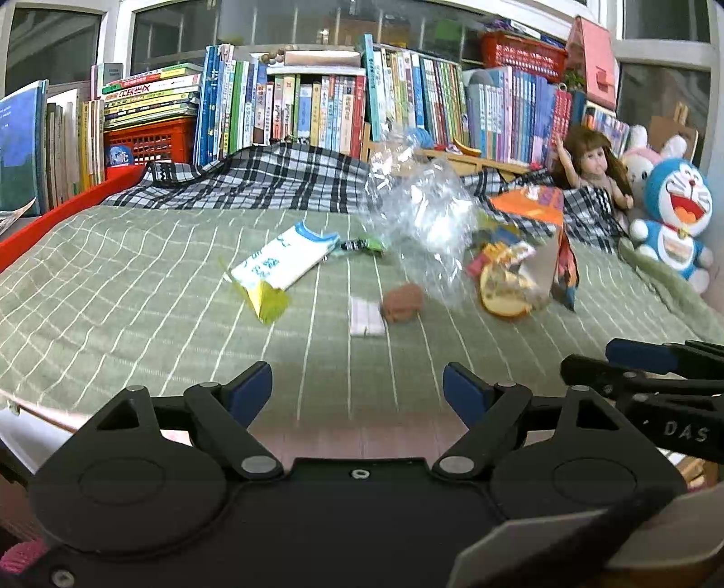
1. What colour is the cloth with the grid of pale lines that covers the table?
The cloth is green.
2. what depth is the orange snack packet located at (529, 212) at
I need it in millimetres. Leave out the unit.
330
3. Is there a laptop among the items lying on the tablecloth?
No, there is no laptop on the tablecloth.
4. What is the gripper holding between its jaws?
The gripper isn't holding anything.
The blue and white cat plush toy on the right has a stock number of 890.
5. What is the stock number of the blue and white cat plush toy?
890
